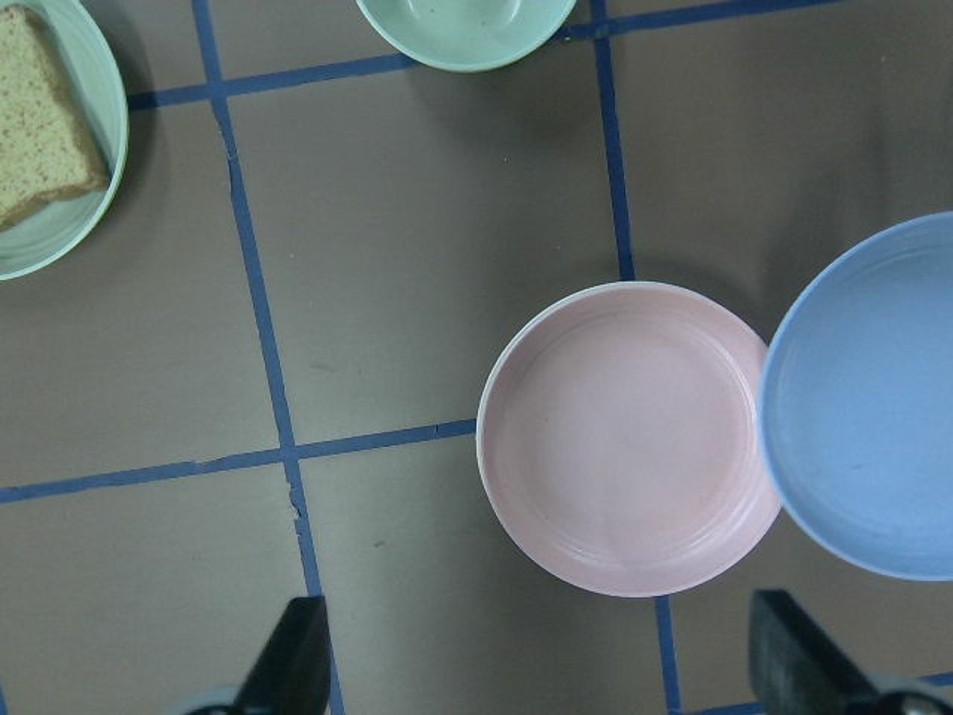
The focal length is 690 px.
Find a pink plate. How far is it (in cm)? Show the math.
Position in the image: (627, 480)
Edge pixels: (611, 285), (638, 595)
Span in the image = √((638 − 611)² + (595 − 285)²) = 311 px
Actual span ≈ 20.8 cm
Distance = focal length × actual span / span in the image = 690 × 20.8 / 311 = 46.1 cm
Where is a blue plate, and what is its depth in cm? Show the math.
Position in the image: (855, 410)
Edge pixels: (856, 248), (856, 563)
Span in the image = 563 − 248 = 315 px
Actual span ≈ 18.5 cm
Distance = focal length × actual span / span in the image = 690 × 18.5 / 315 = 40.5 cm
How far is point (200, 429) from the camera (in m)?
0.471
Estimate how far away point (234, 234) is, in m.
0.452
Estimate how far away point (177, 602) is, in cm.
48.9
